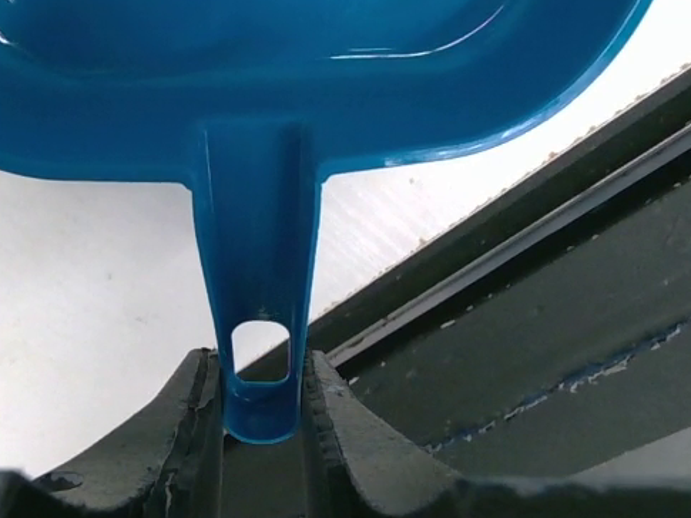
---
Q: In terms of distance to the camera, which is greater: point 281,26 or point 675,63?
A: Point 675,63.
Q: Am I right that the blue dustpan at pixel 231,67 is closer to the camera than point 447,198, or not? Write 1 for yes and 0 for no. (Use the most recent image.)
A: 1
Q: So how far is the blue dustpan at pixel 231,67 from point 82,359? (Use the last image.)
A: Approx. 14.7 centimeters.
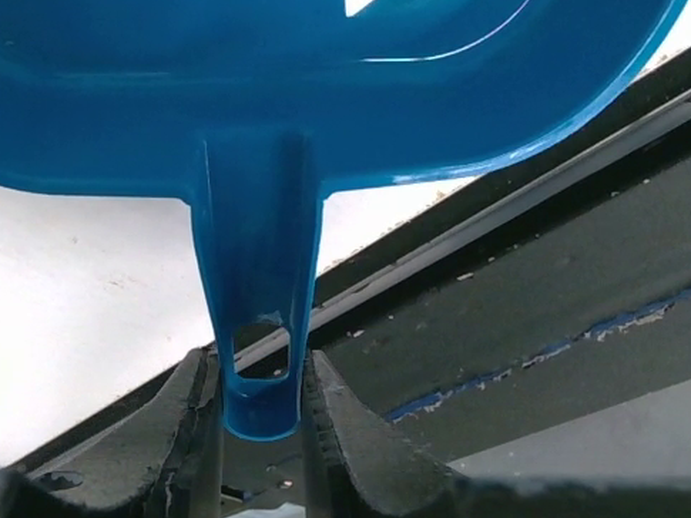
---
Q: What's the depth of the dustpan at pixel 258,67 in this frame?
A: Approx. 12.2 centimeters.
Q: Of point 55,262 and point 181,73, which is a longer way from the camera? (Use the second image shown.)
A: Point 55,262.
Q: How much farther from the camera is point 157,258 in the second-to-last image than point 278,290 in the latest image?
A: 7.7 centimeters.
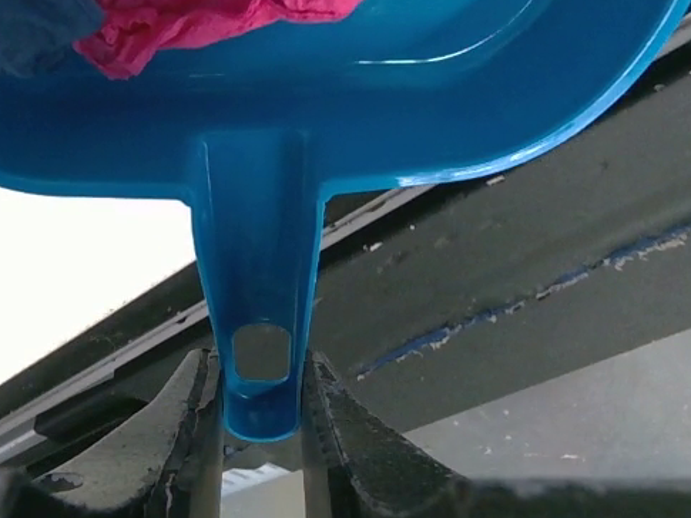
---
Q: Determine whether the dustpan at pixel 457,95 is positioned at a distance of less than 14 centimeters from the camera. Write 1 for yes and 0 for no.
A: 1
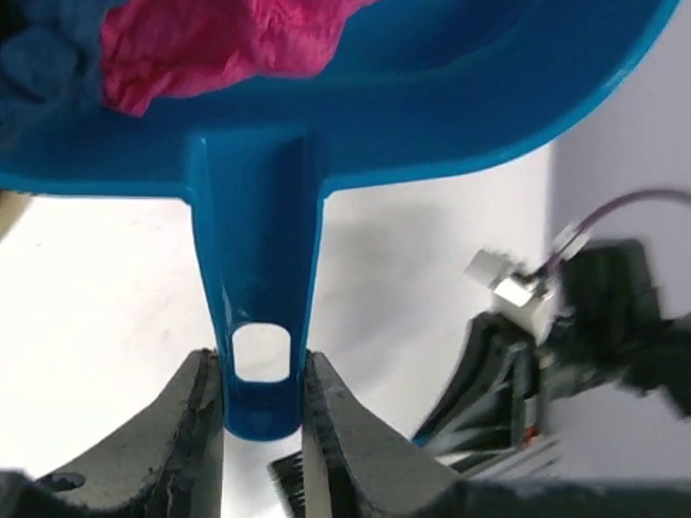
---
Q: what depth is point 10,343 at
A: Approx. 39.5 centimeters.
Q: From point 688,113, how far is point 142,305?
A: Approx. 65.2 centimeters.
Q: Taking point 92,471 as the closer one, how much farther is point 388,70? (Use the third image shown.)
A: Approx. 4.8 centimeters.
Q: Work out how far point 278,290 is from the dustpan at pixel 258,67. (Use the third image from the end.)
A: Approx. 4.4 centimeters.
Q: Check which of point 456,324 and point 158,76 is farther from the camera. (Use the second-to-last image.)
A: Point 456,324.
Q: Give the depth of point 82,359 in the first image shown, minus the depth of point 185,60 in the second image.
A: 10.0 centimeters.
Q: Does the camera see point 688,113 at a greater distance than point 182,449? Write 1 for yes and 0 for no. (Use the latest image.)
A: 1
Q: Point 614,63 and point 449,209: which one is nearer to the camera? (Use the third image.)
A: Point 614,63.
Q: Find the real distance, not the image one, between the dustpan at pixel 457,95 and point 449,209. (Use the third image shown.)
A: Approx. 9.6 centimeters.
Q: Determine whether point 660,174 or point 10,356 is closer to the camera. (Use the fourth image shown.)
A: Point 10,356.
